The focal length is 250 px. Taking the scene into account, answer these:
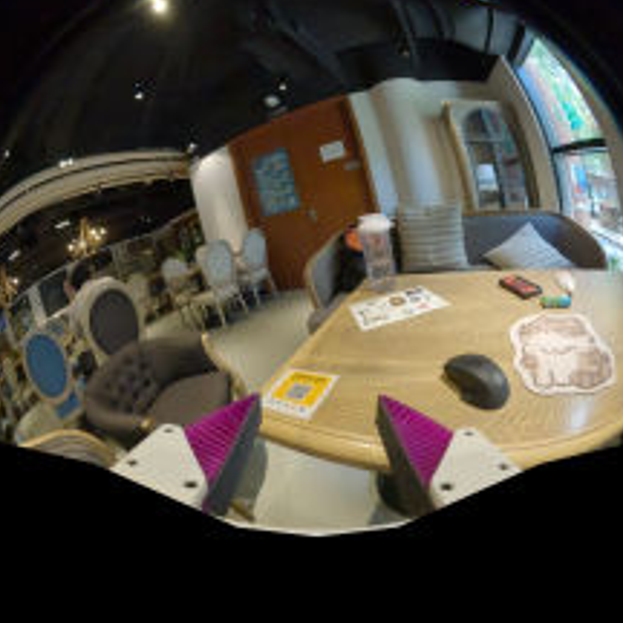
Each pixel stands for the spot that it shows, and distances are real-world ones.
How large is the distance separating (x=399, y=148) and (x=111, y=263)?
235.75 inches

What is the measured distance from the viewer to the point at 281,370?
0.474 meters

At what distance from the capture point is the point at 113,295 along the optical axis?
47.94 inches

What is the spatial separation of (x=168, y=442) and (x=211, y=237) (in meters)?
3.965

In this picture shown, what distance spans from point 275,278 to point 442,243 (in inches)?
110.35

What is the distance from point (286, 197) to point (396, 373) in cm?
320.7

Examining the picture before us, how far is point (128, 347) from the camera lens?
953 mm

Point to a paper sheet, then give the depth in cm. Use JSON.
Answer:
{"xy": [399, 307], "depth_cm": 59.5}

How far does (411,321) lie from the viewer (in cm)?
51.7

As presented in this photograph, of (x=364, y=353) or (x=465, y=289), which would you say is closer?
(x=364, y=353)

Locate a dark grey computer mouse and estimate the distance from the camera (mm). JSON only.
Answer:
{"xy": [477, 382], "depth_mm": 263}

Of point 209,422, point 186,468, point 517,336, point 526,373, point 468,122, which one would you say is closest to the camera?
point 186,468

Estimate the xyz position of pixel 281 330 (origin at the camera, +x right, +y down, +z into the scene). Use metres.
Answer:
(-0.305, 0.188, 2.525)

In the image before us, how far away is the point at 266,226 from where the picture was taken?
3.431 meters

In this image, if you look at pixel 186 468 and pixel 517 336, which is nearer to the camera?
pixel 186 468

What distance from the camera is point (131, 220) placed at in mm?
4000

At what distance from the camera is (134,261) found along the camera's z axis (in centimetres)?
476.4

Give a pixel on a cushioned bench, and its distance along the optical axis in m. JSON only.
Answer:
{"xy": [483, 232], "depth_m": 1.236}

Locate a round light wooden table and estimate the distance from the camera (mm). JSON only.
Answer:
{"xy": [428, 347], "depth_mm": 413}

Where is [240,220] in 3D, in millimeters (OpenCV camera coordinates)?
(-1025, -1306, 3384)

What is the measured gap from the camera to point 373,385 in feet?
1.216
